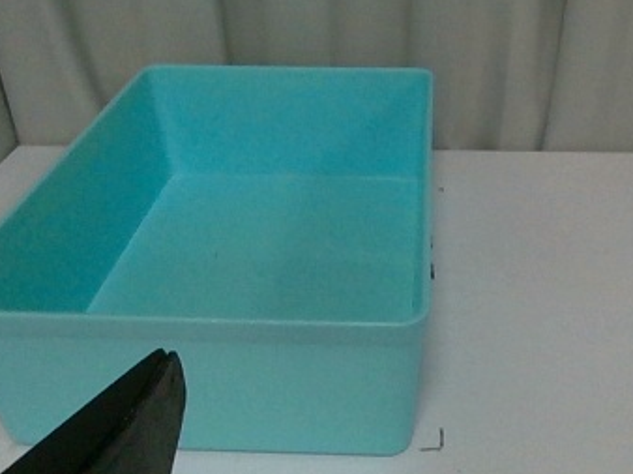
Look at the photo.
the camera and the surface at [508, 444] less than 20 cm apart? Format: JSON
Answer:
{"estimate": false}
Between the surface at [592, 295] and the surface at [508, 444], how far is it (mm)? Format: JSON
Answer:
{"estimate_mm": 156}
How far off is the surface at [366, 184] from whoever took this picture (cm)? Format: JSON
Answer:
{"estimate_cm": 65.5}
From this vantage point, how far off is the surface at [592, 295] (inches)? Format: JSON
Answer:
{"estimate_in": 20.3}
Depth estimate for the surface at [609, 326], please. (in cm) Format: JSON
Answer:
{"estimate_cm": 48.2}
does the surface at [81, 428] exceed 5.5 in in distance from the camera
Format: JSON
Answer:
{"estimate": false}
